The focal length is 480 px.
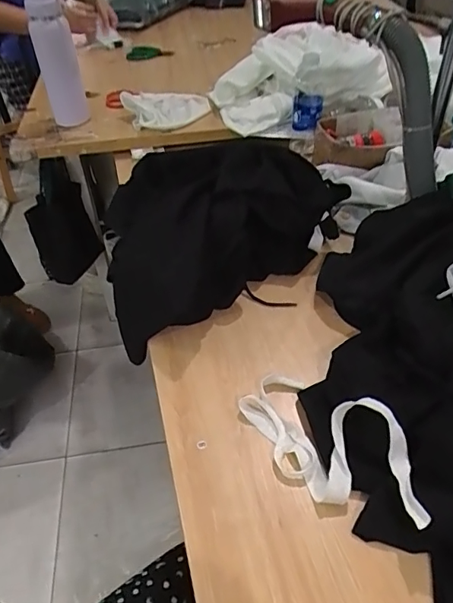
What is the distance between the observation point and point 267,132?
3.582ft

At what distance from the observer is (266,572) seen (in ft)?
1.52

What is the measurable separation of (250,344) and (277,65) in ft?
2.45

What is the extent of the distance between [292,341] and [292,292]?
0.348 feet

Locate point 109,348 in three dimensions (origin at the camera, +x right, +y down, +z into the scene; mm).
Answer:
(-392, 159, 1608)

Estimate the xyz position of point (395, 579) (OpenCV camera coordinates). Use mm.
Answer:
(159, 262, 453)

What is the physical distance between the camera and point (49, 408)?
146.0 cm

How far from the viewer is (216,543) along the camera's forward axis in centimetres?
48.2

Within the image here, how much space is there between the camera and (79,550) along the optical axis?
1156 mm

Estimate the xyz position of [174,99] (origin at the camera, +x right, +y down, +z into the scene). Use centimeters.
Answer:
(-13.2, -51.0, 121.6)

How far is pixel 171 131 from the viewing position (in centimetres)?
109.4

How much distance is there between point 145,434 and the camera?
136.2 centimetres

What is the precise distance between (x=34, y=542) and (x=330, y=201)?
1084 millimetres

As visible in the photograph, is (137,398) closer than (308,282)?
No

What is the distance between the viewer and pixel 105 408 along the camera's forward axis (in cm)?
145.4

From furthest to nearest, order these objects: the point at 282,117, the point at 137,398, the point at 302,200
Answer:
the point at 137,398, the point at 282,117, the point at 302,200

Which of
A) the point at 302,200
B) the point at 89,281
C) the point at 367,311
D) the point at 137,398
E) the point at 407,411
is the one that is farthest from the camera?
the point at 89,281

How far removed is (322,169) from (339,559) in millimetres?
633

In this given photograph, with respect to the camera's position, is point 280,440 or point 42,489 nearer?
point 280,440

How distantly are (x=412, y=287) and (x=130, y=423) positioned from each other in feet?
3.32

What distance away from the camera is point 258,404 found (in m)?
0.58

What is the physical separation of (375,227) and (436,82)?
8.74 inches

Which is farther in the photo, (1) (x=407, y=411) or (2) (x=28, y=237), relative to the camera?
(2) (x=28, y=237)
